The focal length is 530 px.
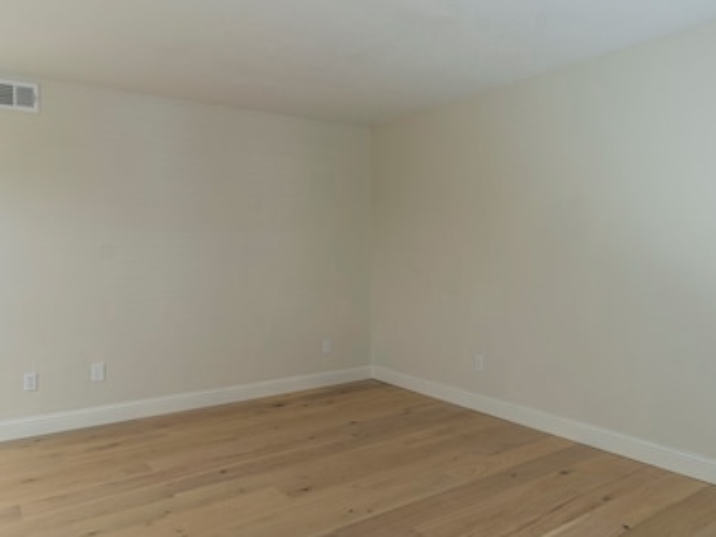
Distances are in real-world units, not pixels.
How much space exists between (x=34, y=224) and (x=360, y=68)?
2.56 meters

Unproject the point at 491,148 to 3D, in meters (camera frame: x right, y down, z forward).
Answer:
(1.05, -0.96, 4.17)

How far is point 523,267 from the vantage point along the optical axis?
13.1ft

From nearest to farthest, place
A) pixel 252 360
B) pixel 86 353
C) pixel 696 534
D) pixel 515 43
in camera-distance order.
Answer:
pixel 696 534 → pixel 515 43 → pixel 86 353 → pixel 252 360

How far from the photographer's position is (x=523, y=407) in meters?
4.01

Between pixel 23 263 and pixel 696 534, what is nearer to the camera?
pixel 696 534

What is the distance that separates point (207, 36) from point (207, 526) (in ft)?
8.55

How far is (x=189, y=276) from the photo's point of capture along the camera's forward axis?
439 centimetres

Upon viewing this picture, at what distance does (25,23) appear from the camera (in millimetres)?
2802

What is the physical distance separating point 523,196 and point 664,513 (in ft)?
7.17

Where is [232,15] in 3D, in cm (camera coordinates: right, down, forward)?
(-67, -134, 276)

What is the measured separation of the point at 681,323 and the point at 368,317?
9.65 ft

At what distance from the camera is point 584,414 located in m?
3.63

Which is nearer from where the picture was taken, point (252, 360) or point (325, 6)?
point (325, 6)

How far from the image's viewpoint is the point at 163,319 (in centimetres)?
428

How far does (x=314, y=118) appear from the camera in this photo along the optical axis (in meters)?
4.94

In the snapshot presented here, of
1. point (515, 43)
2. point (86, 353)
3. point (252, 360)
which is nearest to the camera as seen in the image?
point (515, 43)

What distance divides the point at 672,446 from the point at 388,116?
11.2 feet

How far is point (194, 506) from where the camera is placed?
274 centimetres

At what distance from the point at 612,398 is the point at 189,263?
3297 mm

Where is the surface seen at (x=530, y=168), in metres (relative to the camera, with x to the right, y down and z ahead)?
(1.27, -0.74, 3.90)

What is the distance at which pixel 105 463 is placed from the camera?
3284 millimetres

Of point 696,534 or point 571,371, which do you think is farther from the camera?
point 571,371
